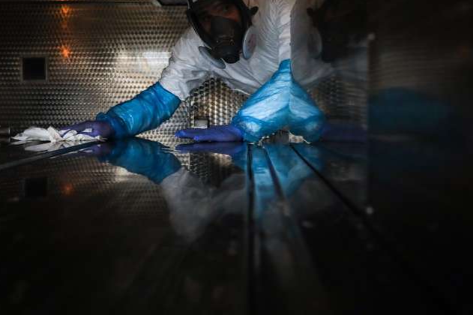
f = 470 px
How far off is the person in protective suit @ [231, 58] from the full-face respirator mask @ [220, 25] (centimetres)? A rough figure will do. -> 11
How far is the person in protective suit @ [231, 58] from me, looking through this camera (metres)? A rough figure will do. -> 1.41
